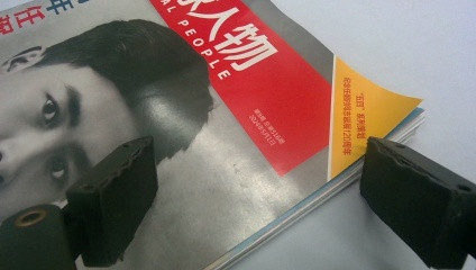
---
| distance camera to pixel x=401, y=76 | 12.9 cm |
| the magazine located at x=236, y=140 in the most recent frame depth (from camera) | 11.3 cm |
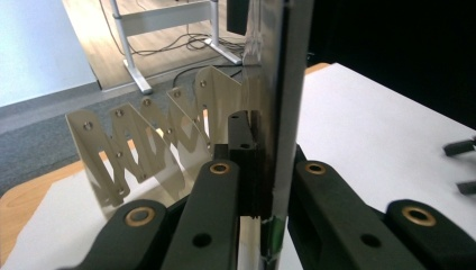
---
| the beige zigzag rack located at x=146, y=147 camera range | 32.3 cm |
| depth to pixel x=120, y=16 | 162.4 cm |
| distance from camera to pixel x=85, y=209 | 35.9 cm |
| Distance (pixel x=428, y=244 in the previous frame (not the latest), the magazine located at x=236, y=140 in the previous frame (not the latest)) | 7.5 cm |
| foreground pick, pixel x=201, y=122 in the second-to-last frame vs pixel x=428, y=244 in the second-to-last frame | Pixel x=428, y=244 in the second-to-last frame |
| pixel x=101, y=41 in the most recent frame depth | 225.3 cm |
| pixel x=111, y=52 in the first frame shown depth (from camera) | 14.1 cm |
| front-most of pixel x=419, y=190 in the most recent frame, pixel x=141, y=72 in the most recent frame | Pixel x=419, y=190 in the most recent frame |
